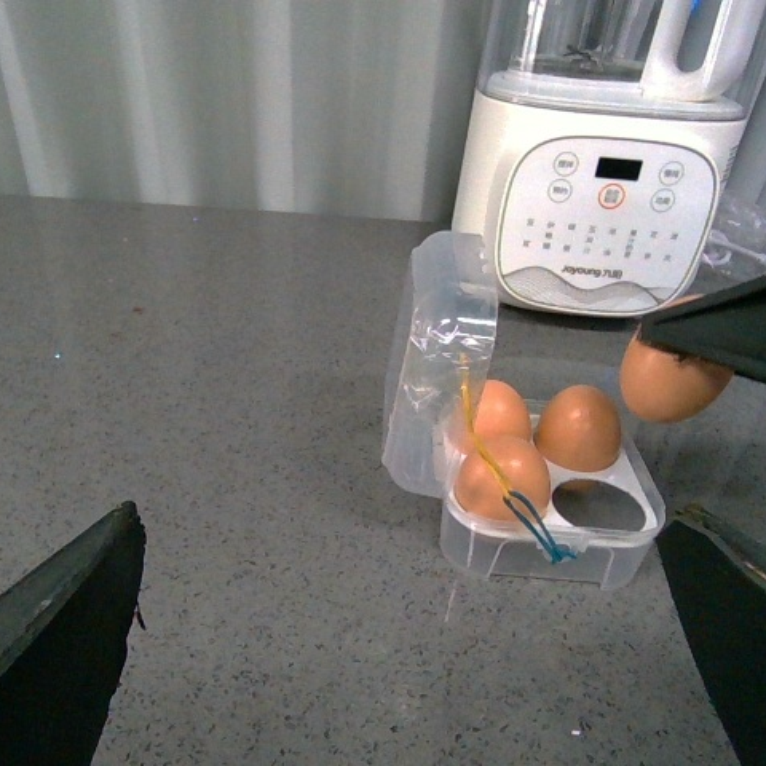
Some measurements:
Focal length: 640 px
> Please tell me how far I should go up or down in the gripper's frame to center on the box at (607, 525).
down 0.129 metres
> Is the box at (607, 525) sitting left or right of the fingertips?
right
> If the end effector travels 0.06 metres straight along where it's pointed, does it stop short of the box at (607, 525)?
yes
